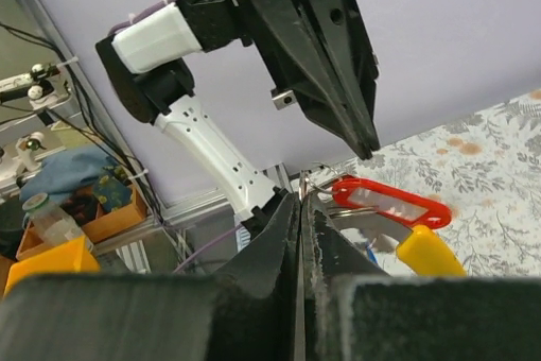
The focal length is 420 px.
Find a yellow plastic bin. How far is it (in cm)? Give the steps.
Pixel: (71, 256)
Edges: (8, 273), (91, 253)
Apparent size = √((91 - 8)² + (273 - 253)²) = 85 px
True size ≈ 15.8 cm
Distance = focal length × true size / apparent size = 420 × 15.8 / 85 = 78.1 cm
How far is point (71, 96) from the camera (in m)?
0.757
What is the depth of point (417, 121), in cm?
97.8
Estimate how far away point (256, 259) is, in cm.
8.7
